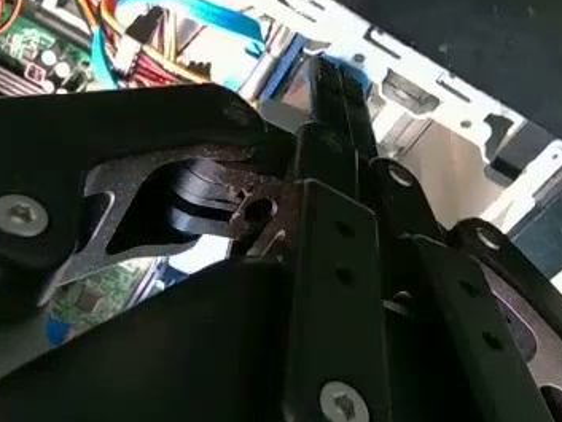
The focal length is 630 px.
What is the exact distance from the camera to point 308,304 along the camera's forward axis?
0.077 meters

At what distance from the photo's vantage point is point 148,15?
1.073ft

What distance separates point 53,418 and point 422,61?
126 mm

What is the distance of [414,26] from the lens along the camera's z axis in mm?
146

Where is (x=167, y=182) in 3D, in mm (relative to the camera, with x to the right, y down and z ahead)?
(-20, -5, 110)

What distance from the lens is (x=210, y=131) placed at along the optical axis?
0.106 metres

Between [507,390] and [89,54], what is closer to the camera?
[507,390]

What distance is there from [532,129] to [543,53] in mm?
25

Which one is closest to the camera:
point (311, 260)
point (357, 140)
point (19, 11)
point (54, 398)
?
point (54, 398)

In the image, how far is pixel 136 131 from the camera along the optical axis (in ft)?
0.316

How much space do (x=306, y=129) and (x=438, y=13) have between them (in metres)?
0.048

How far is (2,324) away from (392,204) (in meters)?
0.074

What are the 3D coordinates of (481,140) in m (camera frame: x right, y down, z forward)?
(0.058, -0.020, 0.180)

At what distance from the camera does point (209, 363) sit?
7.3 centimetres

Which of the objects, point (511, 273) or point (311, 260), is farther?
point (511, 273)

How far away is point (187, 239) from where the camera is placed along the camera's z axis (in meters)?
0.114

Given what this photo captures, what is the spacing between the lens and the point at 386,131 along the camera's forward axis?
1.184 ft

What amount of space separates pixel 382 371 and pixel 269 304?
0.72 inches

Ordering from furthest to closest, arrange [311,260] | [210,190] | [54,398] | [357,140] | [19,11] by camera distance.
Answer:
[19,11]
[357,140]
[210,190]
[311,260]
[54,398]

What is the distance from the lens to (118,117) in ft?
0.319

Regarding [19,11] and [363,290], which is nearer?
[363,290]

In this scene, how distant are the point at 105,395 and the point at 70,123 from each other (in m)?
0.043

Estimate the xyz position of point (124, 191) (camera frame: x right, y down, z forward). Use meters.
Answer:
(-0.024, -0.003, 0.099)
